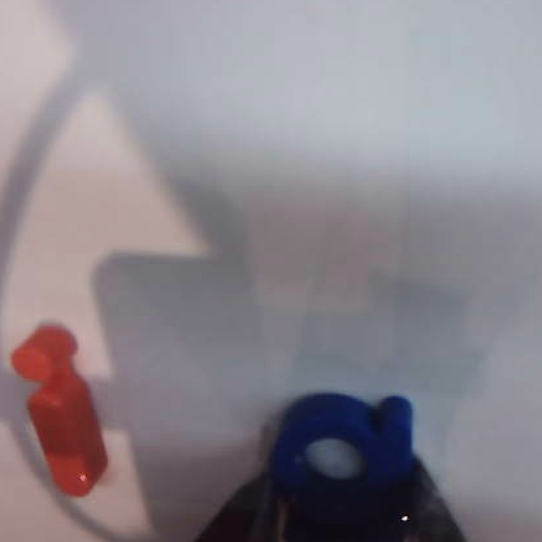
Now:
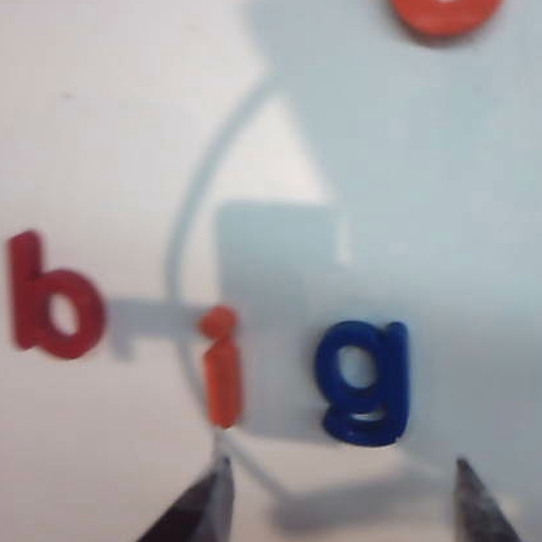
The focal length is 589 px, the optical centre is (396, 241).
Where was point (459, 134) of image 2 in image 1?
[398, 54]
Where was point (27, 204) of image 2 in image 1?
out of view
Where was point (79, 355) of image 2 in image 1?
out of view
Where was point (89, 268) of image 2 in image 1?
out of view
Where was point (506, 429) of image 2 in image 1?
[485, 484]
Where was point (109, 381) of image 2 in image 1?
out of view
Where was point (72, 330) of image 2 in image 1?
out of view
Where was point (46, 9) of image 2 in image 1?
out of view
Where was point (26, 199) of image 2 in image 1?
out of view
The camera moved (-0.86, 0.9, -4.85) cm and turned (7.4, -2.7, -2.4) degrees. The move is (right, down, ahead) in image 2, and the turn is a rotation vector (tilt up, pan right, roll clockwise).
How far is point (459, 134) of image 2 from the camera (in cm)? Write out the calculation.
In image 1: (398, 54)
Lens distortion: small
Without the rotation = (398, 54) rotated by (-7.4, 2.7, 2.4) degrees = (431, 135)
Shift in x = 431 - 459 = -28 px
Pixels from centre = 431 - 396 = 35 px
Depth = (focal length * move right - pixels from centre * move ahead) / shift = (589 * (-0.86) - 35 * (-4.85)) / (-28) = (-506.54 - (-169.75)) / (-28) = -336.79 / (-28) = 12.0 cm
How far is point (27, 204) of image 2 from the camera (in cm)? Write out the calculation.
In image 1: out of view, so can't triangulate
Estimated depth ~ 14.2 cm
